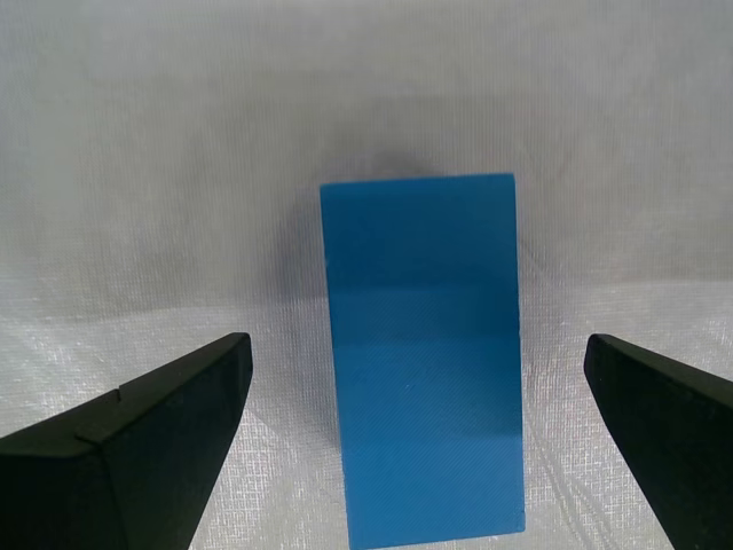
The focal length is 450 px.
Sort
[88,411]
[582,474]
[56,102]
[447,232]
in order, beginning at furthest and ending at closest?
[582,474] > [56,102] > [447,232] > [88,411]

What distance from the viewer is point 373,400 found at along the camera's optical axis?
92mm

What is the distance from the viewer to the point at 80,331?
0.13m

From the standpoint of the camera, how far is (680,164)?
0.13 meters

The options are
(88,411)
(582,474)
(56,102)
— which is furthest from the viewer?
(582,474)

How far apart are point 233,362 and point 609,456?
0.408ft

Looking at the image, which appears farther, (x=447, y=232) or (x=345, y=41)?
(x=345, y=41)

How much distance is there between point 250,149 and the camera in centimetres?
12.7

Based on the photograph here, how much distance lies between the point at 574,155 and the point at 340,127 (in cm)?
6.9

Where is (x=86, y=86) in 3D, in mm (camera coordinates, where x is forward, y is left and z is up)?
(123, 80, 54)

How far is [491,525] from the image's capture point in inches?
3.84

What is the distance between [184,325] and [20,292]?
0.05 metres

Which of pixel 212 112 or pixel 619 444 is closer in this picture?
pixel 619 444

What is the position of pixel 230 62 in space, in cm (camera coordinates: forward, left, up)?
(12.4, 4.1, 6.1)

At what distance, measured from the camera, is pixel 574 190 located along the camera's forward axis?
5.25 inches

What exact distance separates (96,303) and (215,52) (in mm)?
80

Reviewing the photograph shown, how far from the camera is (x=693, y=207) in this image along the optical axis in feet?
0.45

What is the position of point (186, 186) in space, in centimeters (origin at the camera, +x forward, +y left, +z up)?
(12.7, 5.4, 2.7)

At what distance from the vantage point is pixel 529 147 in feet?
0.43

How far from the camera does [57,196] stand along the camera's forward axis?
12.6cm

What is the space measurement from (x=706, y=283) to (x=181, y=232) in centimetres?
16.1

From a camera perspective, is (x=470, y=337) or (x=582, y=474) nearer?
(x=470, y=337)

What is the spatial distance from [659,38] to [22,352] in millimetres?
208
